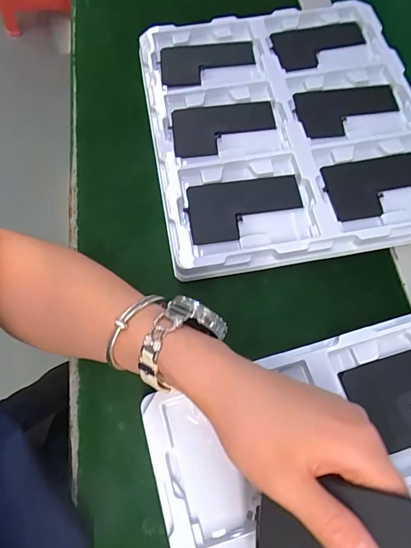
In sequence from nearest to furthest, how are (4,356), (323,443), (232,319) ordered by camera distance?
(323,443) < (232,319) < (4,356)

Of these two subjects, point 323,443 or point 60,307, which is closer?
point 323,443

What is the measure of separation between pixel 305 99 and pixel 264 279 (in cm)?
20.6

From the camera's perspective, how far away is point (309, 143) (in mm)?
406

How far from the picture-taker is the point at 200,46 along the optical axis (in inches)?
18.60

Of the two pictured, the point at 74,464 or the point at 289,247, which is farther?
the point at 289,247

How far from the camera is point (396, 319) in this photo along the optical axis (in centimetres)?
33.3

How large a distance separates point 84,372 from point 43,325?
0.052 meters

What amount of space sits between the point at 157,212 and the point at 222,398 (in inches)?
8.75

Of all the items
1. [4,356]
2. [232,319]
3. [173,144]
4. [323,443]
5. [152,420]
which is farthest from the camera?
[4,356]

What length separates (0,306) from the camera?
31.1 centimetres

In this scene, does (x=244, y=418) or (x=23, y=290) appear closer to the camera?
(x=244, y=418)

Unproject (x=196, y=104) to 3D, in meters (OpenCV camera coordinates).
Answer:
(-0.010, -0.181, 0.435)

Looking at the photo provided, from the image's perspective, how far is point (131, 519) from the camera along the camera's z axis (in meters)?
0.293

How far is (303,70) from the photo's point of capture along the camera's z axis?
1.462 ft

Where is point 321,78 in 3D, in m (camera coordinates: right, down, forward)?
(0.126, -0.212, 0.441)

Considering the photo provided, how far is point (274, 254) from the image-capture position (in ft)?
1.171

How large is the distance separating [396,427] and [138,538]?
0.202 m

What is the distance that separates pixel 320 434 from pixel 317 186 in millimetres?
246

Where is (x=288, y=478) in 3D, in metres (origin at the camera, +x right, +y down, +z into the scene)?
(0.041, 0.102, 0.202)

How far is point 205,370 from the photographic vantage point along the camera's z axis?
23.9cm

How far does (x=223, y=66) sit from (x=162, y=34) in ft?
0.274

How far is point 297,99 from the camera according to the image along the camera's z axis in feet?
1.419
